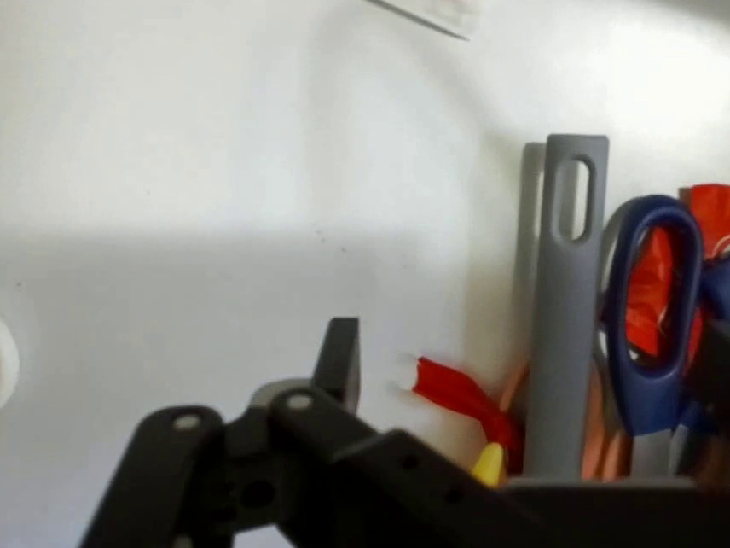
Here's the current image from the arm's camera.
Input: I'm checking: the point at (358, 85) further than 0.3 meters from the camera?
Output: no
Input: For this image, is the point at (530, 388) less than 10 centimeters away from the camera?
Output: no
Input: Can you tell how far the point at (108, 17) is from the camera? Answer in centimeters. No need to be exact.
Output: approx. 21 centimeters
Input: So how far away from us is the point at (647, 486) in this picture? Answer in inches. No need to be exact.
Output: approx. 4 inches
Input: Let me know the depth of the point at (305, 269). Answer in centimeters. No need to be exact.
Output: approx. 22 centimeters
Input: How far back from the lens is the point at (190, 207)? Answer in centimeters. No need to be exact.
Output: approx. 22 centimeters
